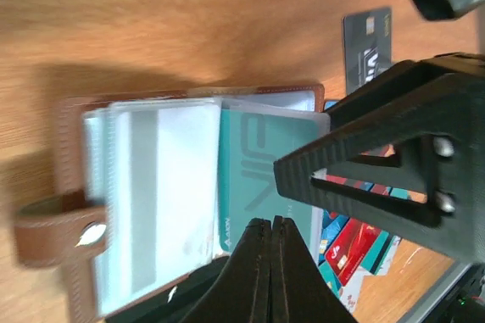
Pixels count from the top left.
> How far in the gripper's pointing direction does the teal credit card at 255,139 lie beyond the fingertips in inches? Say it as you would aloud.
three inches
> how much distance between gripper fingers and the brown card holder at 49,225
In inches, please. Say it as you would aloud.
three inches
